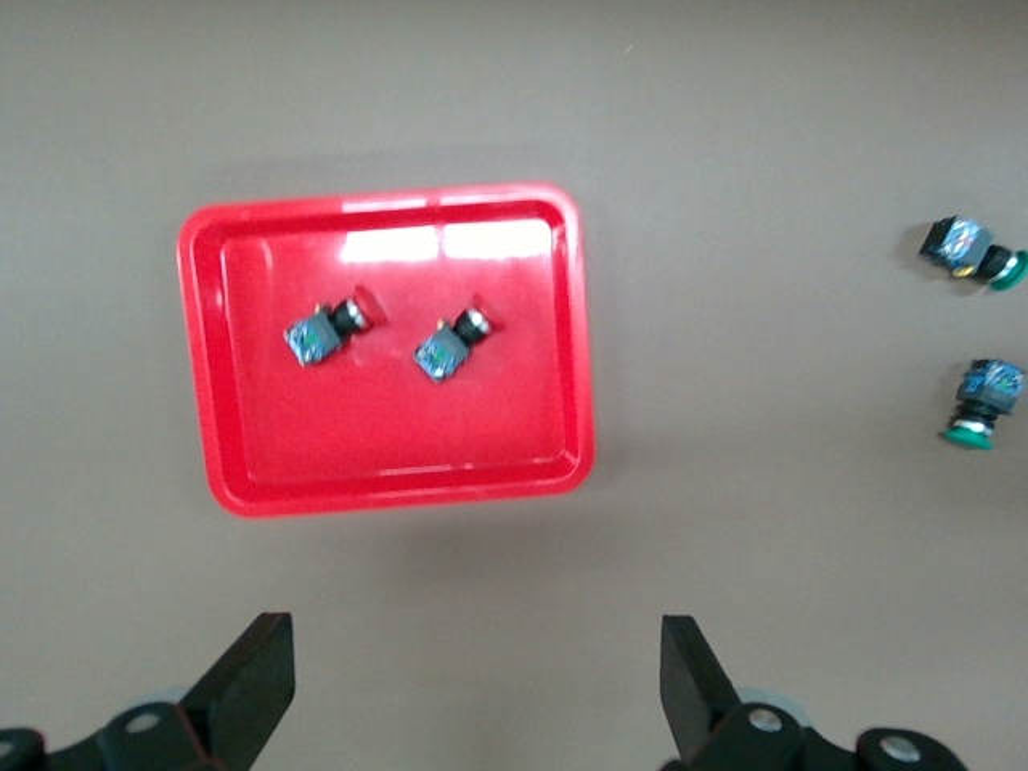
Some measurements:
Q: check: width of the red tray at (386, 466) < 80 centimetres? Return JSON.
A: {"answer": true}
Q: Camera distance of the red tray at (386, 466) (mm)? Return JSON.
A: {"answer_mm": 561}
